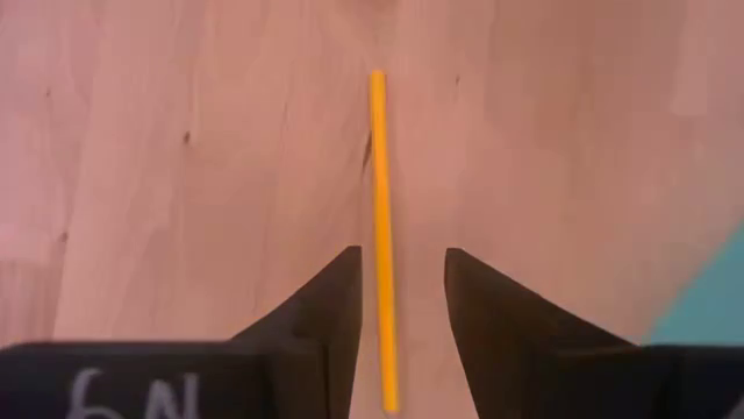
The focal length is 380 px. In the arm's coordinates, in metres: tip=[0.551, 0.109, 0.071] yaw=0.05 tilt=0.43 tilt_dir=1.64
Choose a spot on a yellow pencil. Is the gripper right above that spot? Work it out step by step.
Yellow pencil: pixel (380, 233)
Going straight down, the gripper lands at: (395, 260)
Gap right in the image ≈ -0.007 m
Gap up in the image ≈ 0.012 m
Image right, in the arm's axes = (cos(yaw), sin(yaw)) = (cos(0.05), sin(0.05)) = (0.999, 0.050)
Image up, in the arm's axes = (-sin(yaw), cos(yaw)) = (-0.050, 0.999)
Move = gap right × image right + gap up × image up = -0.007 × (0.999, 0.050) + 0.012 × (-0.050, 0.999) = (-0.008, 0.012) m
Goal = tip + move = (0.551, 0.109) + (-0.008, 0.012) = (0.543, 0.121) m
Length of the move = √((-0.008)² + 0.012²) = 0.014 m
Lined up (within 0.02 m)? 0.014 < 0.02, so yes
